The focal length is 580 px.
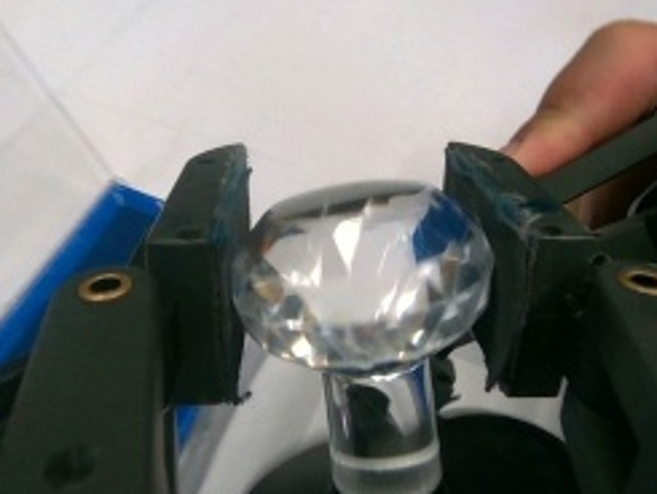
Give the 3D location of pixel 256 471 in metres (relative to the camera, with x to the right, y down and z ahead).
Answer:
(-0.025, 0.077, 0.202)

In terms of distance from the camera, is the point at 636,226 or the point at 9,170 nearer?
the point at 636,226

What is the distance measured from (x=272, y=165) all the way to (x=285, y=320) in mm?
207

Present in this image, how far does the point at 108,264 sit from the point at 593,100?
0.182m

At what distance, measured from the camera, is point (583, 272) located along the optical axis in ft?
0.270

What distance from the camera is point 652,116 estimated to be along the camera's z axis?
4.68 inches

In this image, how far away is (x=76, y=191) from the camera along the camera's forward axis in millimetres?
266

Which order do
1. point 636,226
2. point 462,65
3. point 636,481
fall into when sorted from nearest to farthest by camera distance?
point 636,481 < point 636,226 < point 462,65

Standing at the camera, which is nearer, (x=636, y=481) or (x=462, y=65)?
(x=636, y=481)

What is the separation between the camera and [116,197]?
24.5cm

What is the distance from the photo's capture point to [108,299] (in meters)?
0.075

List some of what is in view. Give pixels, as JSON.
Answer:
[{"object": "clear faceted crystal knob", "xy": [363, 269]}, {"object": "short clear stem", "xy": [382, 433]}]

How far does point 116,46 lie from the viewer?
1.072ft

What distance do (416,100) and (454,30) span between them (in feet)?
0.234

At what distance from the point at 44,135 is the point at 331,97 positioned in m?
0.148

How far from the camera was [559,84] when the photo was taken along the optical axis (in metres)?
0.134

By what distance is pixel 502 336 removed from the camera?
90mm

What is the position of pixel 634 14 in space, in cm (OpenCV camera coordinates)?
(19.8, -15.1, 37.6)
